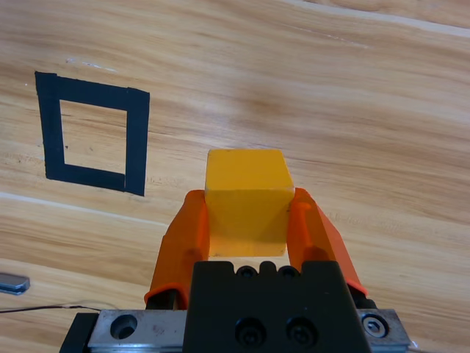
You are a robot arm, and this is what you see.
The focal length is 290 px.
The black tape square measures 10.1 cm across.
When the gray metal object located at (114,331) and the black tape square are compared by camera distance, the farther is the black tape square.
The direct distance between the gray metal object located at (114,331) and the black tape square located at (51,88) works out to 25.2 cm.
